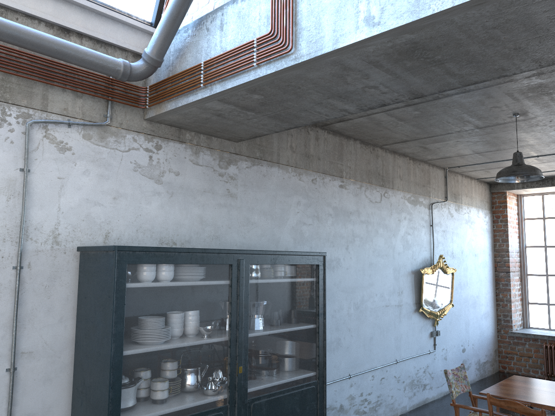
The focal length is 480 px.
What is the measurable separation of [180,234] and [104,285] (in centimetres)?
114

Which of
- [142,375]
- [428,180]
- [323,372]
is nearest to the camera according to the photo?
[142,375]

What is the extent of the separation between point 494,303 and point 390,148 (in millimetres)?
4848

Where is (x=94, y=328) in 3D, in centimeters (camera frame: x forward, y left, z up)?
(340, 129, -85)

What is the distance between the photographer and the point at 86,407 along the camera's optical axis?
338 centimetres

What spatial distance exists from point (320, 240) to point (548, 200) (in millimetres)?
6792

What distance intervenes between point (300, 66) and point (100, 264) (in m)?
1.95

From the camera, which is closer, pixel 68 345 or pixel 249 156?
pixel 68 345

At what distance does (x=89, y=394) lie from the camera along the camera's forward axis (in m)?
3.37

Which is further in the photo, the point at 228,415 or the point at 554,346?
the point at 554,346

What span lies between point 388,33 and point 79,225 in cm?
265

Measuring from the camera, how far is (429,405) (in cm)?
742

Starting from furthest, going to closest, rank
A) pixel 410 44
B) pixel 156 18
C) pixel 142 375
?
1. pixel 156 18
2. pixel 142 375
3. pixel 410 44

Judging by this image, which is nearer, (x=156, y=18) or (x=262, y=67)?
(x=262, y=67)

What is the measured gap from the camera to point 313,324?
482 centimetres

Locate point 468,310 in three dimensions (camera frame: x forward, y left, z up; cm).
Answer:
(897, -356, -192)

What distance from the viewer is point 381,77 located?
3.21 m

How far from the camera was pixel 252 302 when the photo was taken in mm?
4241

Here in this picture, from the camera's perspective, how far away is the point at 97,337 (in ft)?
11.0

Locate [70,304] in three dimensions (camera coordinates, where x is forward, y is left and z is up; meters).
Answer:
(3.65, 1.57, -0.73)

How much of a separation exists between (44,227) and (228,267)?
4.77 feet

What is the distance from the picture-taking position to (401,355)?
23.3 ft

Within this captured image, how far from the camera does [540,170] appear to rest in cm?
525
